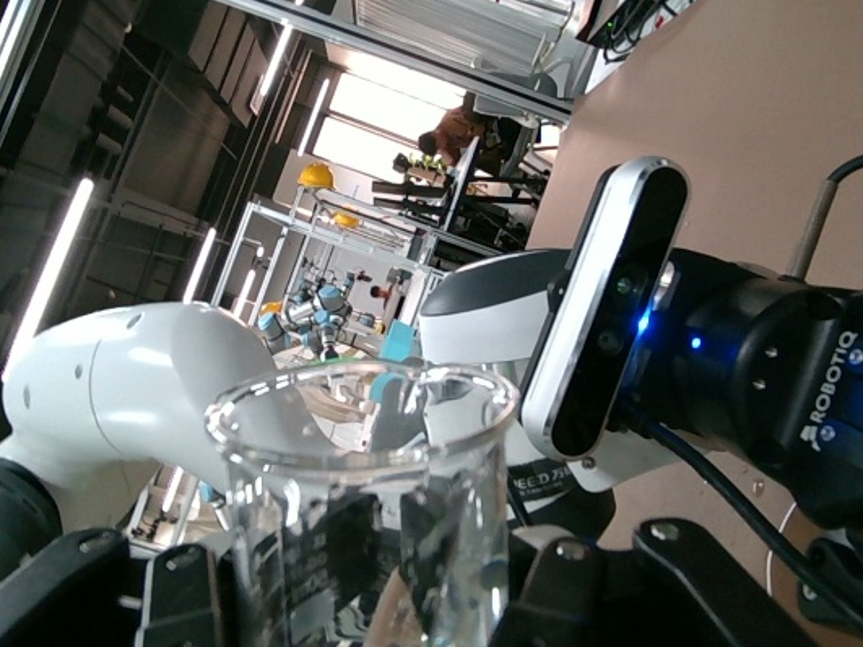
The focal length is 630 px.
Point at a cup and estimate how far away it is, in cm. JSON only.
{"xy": [366, 464], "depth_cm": 9.1}
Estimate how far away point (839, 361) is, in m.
0.16
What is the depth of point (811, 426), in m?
0.16
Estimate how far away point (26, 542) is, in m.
0.40
